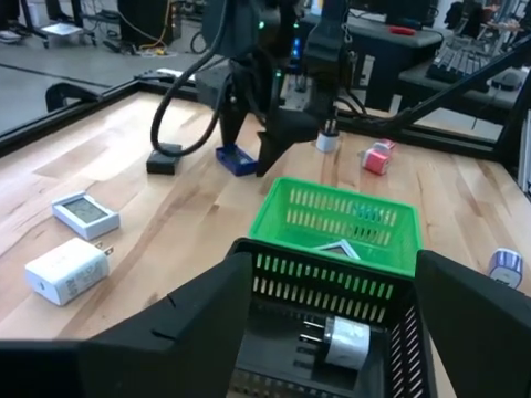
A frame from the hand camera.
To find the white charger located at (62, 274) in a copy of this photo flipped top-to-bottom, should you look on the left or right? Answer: left
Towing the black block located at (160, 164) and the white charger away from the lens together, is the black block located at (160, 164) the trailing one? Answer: no
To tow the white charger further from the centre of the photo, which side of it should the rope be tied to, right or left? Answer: left
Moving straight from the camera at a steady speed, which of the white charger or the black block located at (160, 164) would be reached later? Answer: the black block
